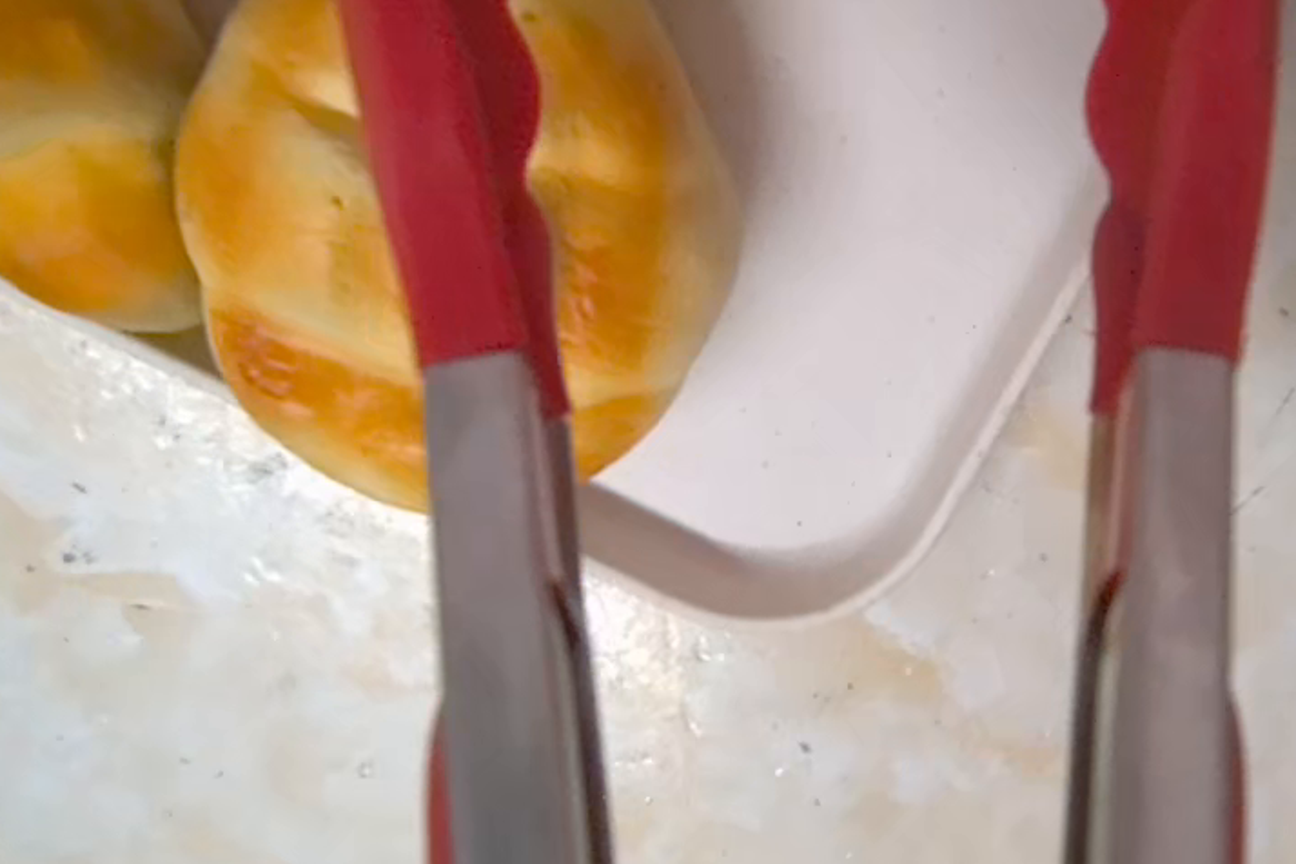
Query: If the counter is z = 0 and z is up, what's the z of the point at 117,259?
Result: 3cm
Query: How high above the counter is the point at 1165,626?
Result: 14cm
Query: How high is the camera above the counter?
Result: 21cm
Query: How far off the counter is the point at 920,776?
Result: 0cm
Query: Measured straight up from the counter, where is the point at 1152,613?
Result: 14cm
